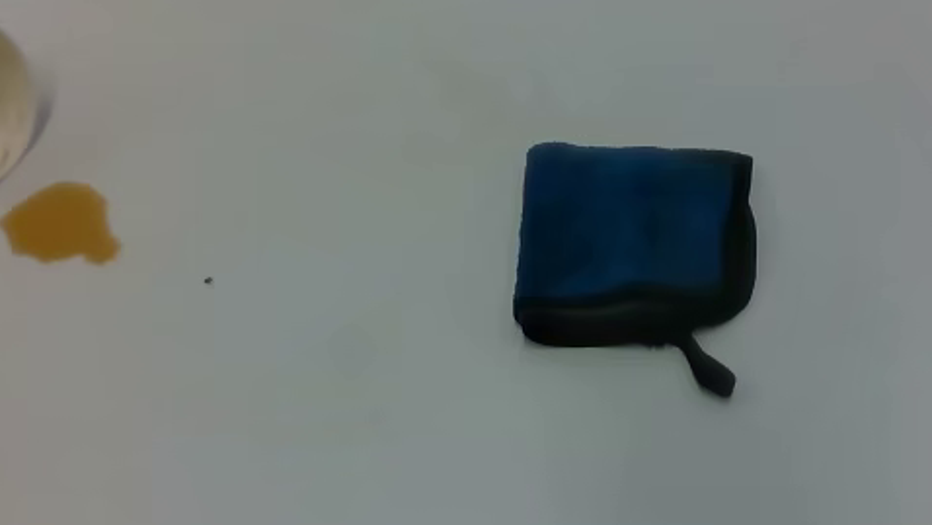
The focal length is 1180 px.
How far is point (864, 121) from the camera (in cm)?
62.4
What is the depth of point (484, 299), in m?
0.579
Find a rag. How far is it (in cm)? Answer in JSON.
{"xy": [636, 242], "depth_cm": 56.7}
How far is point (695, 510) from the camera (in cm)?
51.6
